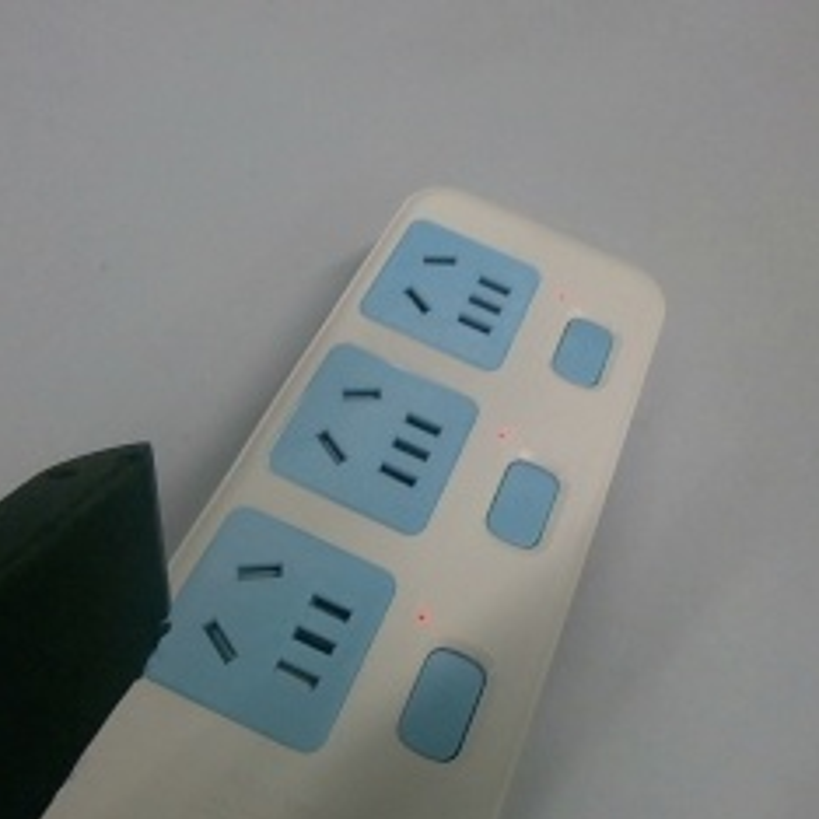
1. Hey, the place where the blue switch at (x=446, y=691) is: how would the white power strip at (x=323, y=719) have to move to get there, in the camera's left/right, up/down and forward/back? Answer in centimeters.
right 2 cm; up 0 cm; forward 1 cm
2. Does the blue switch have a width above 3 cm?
no
